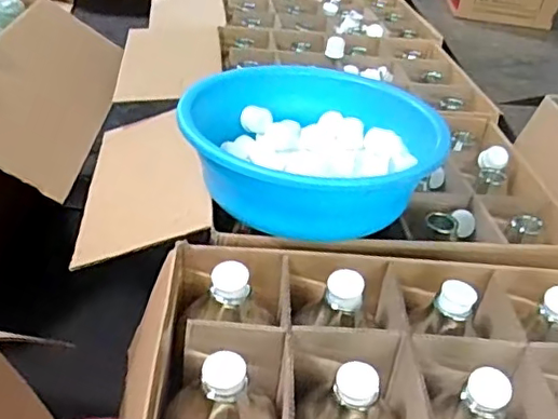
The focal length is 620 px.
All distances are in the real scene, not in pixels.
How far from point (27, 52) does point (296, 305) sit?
0.772 meters

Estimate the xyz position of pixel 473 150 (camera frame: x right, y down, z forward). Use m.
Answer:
(0.376, -0.114, 1.200)

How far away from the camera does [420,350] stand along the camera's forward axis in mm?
732

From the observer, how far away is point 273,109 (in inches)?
40.59

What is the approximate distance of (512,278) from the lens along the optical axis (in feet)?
2.745

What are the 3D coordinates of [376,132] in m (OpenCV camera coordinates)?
(0.159, -0.126, 1.015)

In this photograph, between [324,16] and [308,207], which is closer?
[308,207]

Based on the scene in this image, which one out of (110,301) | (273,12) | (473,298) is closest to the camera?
(473,298)

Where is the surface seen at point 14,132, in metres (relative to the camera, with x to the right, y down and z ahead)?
(-0.437, -0.127, 1.040)

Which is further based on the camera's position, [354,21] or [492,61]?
[492,61]

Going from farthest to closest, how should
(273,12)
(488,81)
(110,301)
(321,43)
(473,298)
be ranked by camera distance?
1. (488,81)
2. (273,12)
3. (321,43)
4. (110,301)
5. (473,298)

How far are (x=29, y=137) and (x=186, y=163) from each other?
0.267 m

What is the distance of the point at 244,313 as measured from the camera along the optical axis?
0.792 meters

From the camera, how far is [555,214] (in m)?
1.035

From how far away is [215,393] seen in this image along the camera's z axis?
0.669 meters

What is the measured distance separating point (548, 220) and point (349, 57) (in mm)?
661

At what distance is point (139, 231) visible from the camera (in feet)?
3.083

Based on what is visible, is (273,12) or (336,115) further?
(273,12)

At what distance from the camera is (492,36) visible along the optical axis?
2737 millimetres

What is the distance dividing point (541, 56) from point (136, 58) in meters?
1.816

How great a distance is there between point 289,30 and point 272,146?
722mm

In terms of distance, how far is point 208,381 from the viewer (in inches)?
26.12

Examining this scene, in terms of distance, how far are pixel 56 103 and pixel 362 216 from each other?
641 mm
